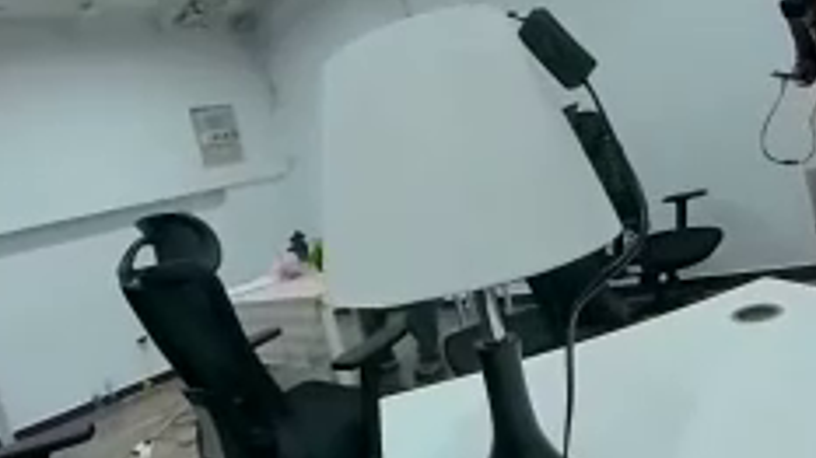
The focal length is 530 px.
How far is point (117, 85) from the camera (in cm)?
415.2
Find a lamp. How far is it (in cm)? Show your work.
Pixel: (464, 183)
Edges: (327, 260), (569, 260)
Size in the image = 569 - 327 = 242 px
Actual size ~ 15.2 cm
Depth = focal length * actual size / size in the image = 530 * 15.2 / 242 = 33.3 cm
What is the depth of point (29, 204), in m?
3.58
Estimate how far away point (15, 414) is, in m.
3.31
